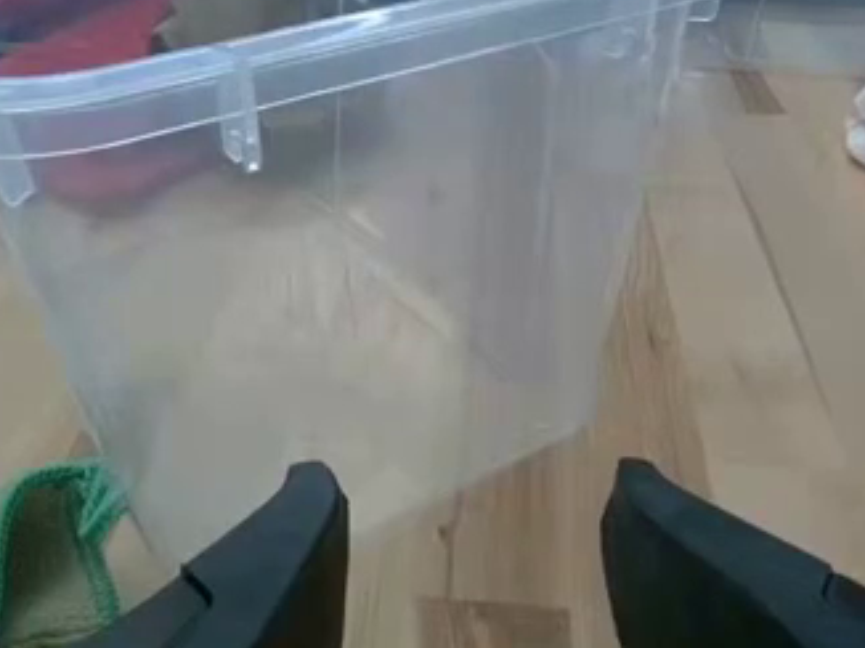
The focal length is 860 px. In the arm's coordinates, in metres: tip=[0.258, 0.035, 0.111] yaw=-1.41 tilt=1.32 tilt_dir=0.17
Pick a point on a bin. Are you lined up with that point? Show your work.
Bin: pixel (282, 88)
Spot straight below the gripper: below the picture
Gap right in the picture ≈ -0.025 m
Gap up in the picture ≈ 0.052 m
Picture right, in the arm's axes = (cos(yaw), sin(yaw)) = (cos(-1.41), sin(-1.41)) = (0.160, -0.987)
Picture up, in the arm's axes = (-sin(yaw), cos(yaw)) = (0.987, 0.160)
Move = gap right × picture right + gap up × picture up = -0.025 × (0.160, -0.987) + 0.052 × (0.987, 0.160) = (0.047, 0.033) m
Goal = tip + move = (0.258, 0.035) + (0.047, 0.033) = (0.305, 0.068) m
Length of the move = √(0.047² + 0.033²) = 0.057 m
Lined up (within 0.02 m)? 0.057 ≥ 0.02, so no
